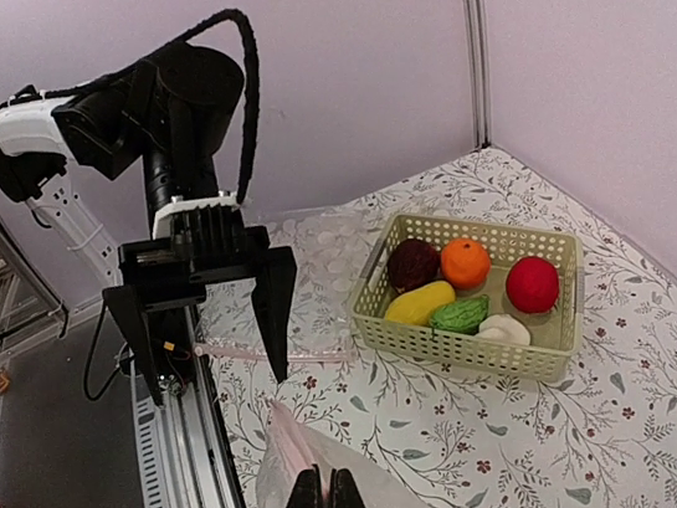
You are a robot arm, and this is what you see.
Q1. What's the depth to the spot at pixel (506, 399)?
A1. 48.0 centimetres

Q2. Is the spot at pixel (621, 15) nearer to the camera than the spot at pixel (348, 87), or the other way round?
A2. The spot at pixel (621, 15)

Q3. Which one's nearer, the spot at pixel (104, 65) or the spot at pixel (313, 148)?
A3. The spot at pixel (104, 65)

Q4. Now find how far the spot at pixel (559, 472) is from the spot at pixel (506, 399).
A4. 11.8 centimetres

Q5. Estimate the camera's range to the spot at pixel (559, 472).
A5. 39.4 centimetres

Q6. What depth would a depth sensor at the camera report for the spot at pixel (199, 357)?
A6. 63.0 centimetres

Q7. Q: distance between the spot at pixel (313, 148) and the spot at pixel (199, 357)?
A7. 44.5 centimetres

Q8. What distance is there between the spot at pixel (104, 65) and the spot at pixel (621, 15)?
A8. 79.6 centimetres

